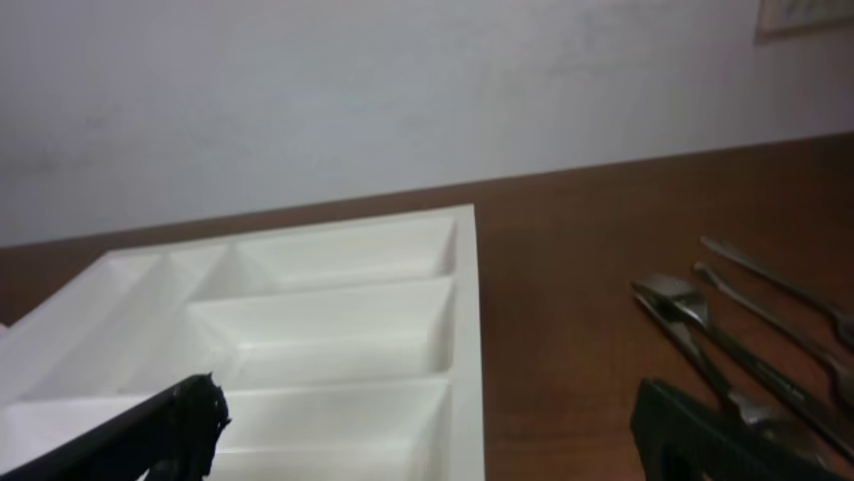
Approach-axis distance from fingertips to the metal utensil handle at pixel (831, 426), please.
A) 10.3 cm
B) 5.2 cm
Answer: A
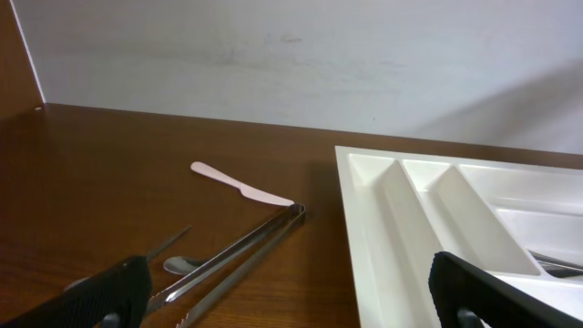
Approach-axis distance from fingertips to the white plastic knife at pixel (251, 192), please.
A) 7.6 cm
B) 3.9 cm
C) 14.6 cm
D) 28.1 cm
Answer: D
